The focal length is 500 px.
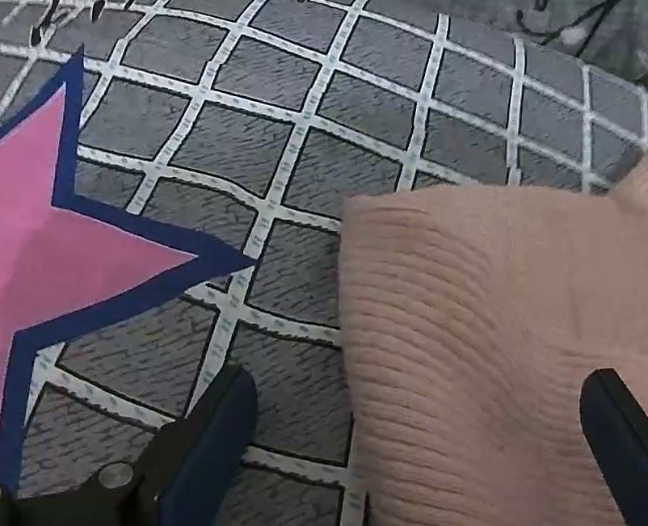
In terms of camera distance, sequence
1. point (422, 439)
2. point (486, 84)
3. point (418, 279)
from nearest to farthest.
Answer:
point (422, 439) → point (418, 279) → point (486, 84)

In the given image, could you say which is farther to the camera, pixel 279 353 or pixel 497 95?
pixel 497 95

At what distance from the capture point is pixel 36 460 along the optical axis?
0.096 meters

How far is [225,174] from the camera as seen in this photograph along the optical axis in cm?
16.4

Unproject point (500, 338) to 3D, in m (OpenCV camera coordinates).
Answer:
(0.044, 0.019, 0.118)

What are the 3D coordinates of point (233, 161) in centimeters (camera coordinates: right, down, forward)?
(-3.2, -3.4, 16.8)

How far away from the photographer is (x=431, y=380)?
10.9 cm

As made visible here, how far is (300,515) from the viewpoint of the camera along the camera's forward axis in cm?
10.1

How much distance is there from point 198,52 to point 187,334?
0.393ft

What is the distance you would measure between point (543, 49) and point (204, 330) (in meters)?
0.222

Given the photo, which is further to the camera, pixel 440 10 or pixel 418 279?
pixel 440 10

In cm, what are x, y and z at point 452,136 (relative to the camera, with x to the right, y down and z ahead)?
(5.1, -5.1, 19.2)

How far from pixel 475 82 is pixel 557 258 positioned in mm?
102

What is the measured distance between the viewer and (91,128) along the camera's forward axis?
0.166 m

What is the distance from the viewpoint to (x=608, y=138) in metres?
0.213

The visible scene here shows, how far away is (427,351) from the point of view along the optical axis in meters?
0.113

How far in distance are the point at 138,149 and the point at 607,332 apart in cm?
16.6

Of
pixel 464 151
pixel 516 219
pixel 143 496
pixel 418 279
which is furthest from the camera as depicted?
pixel 464 151

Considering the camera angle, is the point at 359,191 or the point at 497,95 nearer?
the point at 359,191

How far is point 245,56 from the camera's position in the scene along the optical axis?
18.9 cm

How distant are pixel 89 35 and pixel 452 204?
17.0 centimetres

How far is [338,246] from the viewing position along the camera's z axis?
0.510 ft

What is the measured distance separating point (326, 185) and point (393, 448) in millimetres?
96
